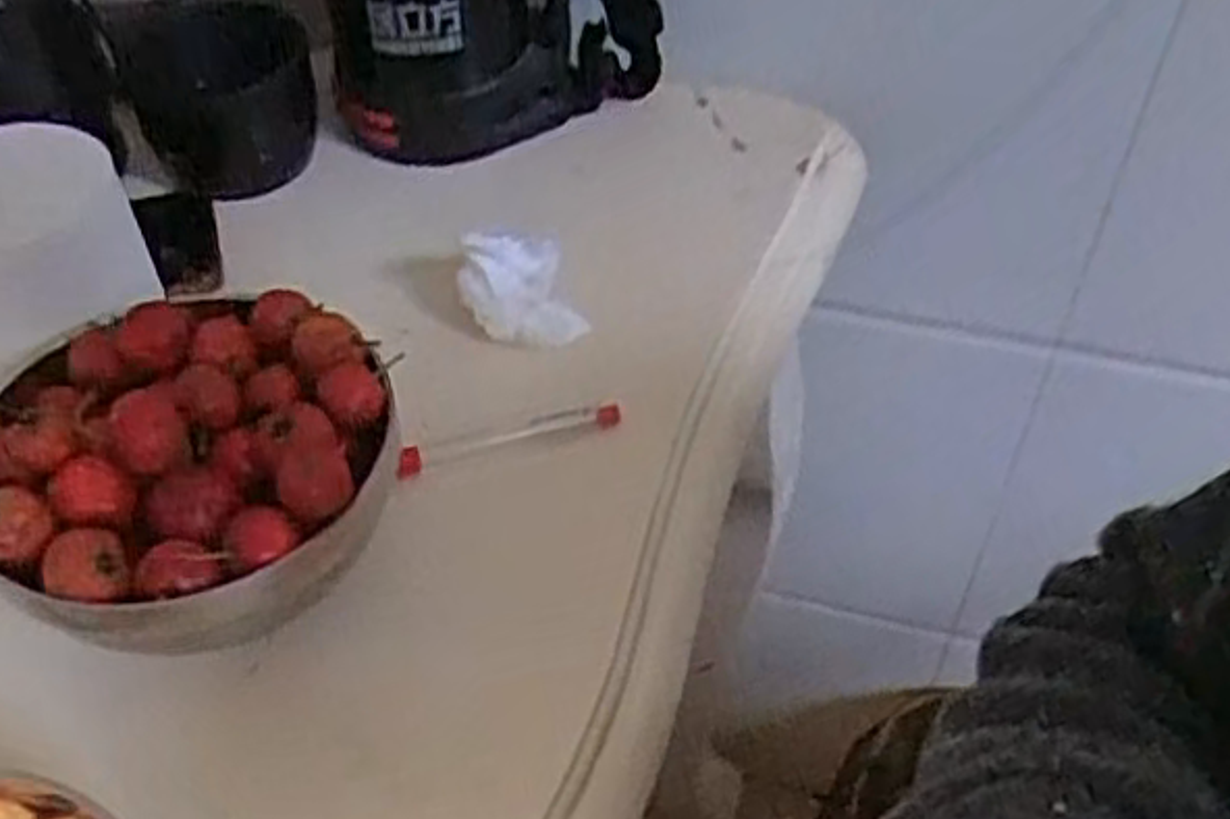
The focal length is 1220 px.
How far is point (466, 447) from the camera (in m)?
0.497
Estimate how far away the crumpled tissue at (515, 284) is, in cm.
54.1
